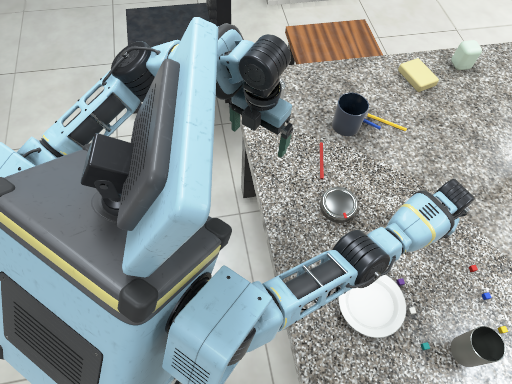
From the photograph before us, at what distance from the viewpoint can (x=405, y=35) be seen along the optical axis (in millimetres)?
2849

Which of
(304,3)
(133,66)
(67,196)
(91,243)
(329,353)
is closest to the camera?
(91,243)

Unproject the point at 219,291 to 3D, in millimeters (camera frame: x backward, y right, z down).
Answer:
(-656, -59, 162)

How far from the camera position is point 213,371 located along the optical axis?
0.602 m

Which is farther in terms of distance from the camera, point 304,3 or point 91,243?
point 304,3

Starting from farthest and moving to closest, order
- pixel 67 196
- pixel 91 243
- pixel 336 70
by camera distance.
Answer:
pixel 336 70, pixel 67 196, pixel 91 243

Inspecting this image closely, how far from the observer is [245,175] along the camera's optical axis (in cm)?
192.8

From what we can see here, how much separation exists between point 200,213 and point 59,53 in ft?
8.731

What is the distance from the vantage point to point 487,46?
1.637 m

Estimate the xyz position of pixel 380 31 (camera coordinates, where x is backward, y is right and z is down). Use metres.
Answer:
(-2.858, 0.884, -1.139)

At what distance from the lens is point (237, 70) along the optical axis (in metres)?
0.695

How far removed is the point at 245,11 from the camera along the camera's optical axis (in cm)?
290.0

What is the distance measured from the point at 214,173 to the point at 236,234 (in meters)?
0.382

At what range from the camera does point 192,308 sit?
2.040 ft

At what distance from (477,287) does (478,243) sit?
13.9 centimetres

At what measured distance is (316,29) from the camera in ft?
6.890

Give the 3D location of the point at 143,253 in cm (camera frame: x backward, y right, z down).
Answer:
(-48.7, -13.6, 7.4)

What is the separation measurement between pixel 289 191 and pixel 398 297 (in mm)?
431

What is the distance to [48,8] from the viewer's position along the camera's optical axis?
110.82 inches

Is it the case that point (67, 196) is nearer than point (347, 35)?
Yes

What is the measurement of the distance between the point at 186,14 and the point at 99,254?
1770 millimetres

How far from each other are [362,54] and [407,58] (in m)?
0.476

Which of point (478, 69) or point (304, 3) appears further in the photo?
point (304, 3)
